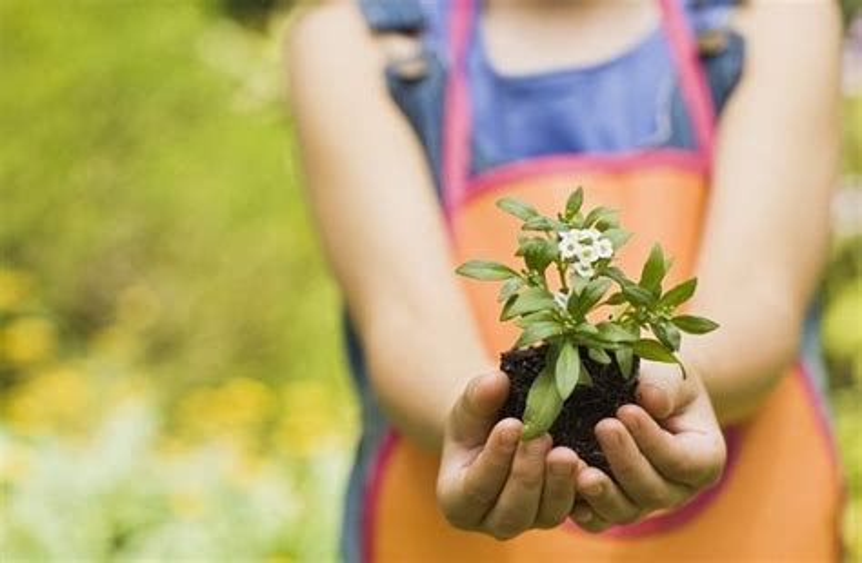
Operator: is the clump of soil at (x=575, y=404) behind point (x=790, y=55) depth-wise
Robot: no
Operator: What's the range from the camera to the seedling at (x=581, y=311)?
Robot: 112 cm
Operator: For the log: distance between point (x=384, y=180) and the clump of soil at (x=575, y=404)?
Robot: 30 cm
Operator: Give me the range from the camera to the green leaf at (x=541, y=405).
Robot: 111 cm
